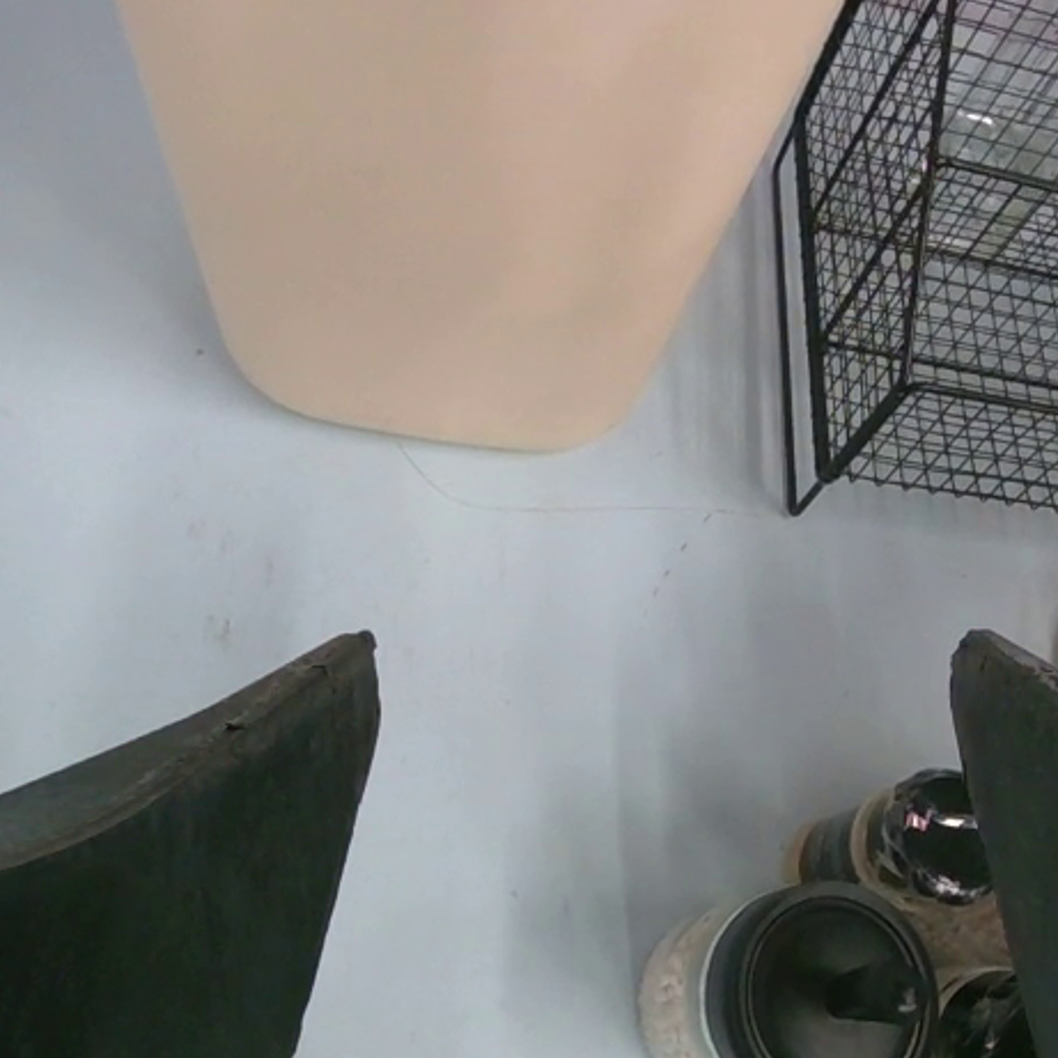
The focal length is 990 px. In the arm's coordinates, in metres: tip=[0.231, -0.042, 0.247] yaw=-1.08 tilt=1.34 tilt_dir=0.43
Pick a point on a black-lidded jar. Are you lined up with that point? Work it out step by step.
Black-lidded jar: pixel (790, 983)
Going straight down, the gripper lands at: (505, 874)
Error right in the image ≈ 0.068 m
Error up in the image ≈ -0.041 m
Image right, in the arm's axes = (cos(yaw), sin(yaw)) = (cos(-1.08), sin(-1.08)) = (0.471, -0.882)
Image up, in the arm's axes = (-sin(yaw), cos(yaw)) = (0.882, 0.471)
Move = error right * image right + error up * image up = 0.068 * (0.471, -0.882) + (-0.041) * (0.882, 0.471) = (-0.004, -0.079) m
New position = tip + move = (0.231, -0.042) + (-0.004, -0.079) = (0.227, -0.121) m
Length of the move = sqrt((-0.004)^2 + (-0.079)^2) = 0.079 m
Lined up (within 0.02 m)? 0.079 >= 0.02, so no
